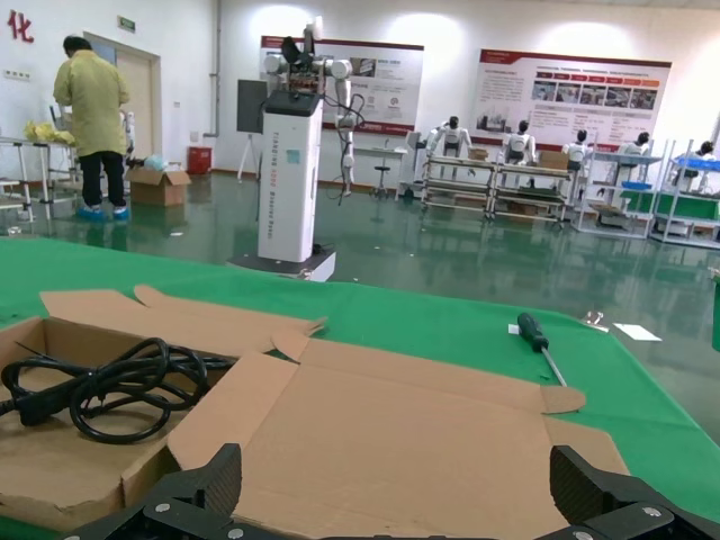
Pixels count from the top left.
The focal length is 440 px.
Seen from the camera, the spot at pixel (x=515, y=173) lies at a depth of 591.8 centimeters.
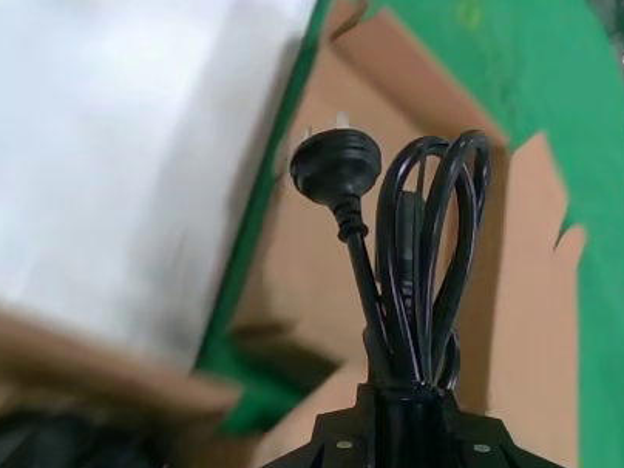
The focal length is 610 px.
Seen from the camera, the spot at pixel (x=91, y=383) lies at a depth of 25.9 centimeters.
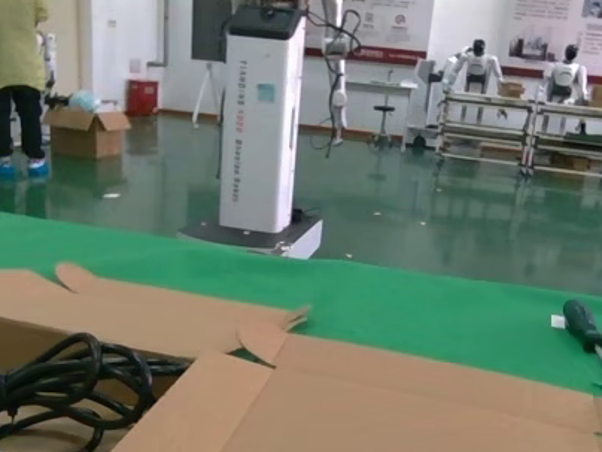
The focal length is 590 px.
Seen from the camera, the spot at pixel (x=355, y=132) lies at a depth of 675.9 centimeters.
